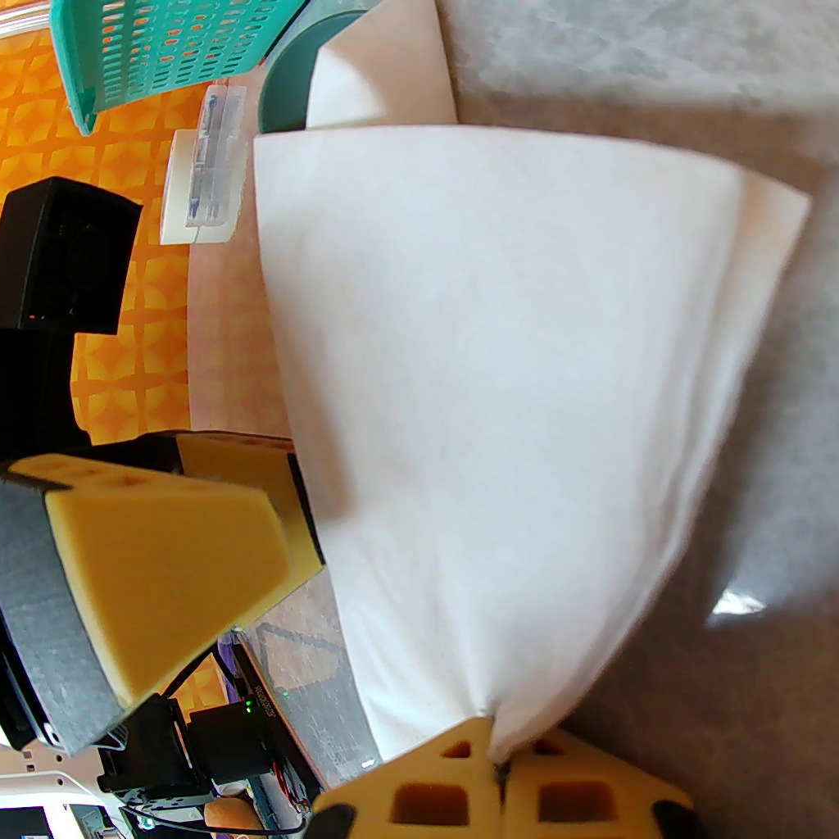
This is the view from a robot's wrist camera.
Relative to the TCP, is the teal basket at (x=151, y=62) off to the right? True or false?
False.
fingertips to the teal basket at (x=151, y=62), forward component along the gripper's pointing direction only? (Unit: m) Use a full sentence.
In the gripper's forward direction, the gap from the tips to the teal basket at (x=151, y=62) measures 0.170m.
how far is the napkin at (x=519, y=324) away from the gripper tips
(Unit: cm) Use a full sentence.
The Euclidean distance from the gripper fingertips to the napkin at (x=519, y=324) is 6.8cm.
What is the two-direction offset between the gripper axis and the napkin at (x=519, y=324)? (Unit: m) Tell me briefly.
Move the gripper 0.001m right and 0.067m up.
